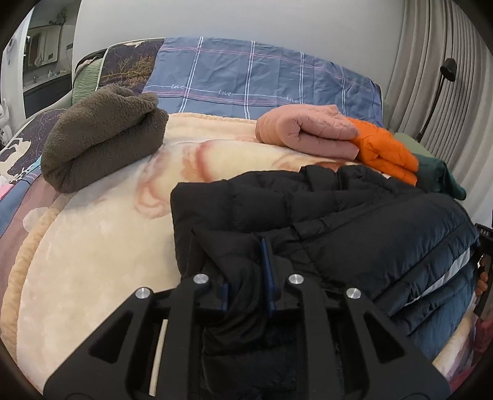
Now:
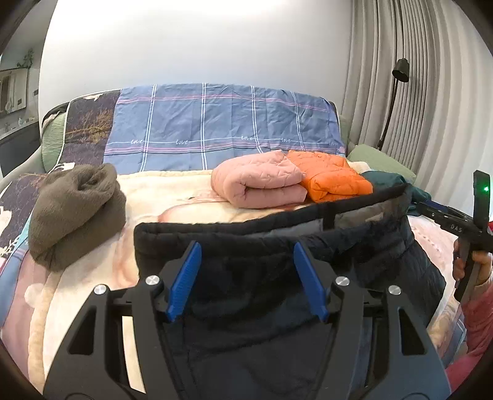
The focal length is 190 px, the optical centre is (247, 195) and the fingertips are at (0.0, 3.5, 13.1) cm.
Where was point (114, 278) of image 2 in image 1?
[137, 196]
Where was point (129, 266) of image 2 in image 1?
[158, 184]
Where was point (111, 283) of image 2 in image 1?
[132, 201]
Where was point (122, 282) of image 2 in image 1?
[147, 199]
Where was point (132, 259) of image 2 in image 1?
[163, 179]
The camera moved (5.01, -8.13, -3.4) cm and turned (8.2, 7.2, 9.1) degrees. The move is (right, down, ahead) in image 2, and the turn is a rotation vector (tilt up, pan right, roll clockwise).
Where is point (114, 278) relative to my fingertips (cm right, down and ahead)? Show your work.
Same point in image 1: (137, 196)
Lens distortion: too large to triangulate
Depth ≈ 23.3 cm
Right of the camera ≈ -22.0 cm
Down from the camera ≈ 13.8 cm
From the fingertips = (right, down, depth) - fingertips = (-22.0, 13.8, 23.3) - (0.0, 3.5, 13.1) = (-22.0, 10.3, 10.2) cm
Between the fingers? no
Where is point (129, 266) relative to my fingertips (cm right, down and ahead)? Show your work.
Same point in image 1: (158, 184)
Lens distortion: too large to triangulate
Depth ≈ 26.1 cm
Right of the camera ≈ -20.2 cm
Down from the camera ≈ 12.1 cm
From the fingertips = (right, down, depth) - fingertips = (-20.2, 12.1, 26.1) - (0.0, 3.5, 13.1) = (-20.2, 8.6, 13.0) cm
Between the fingers? no
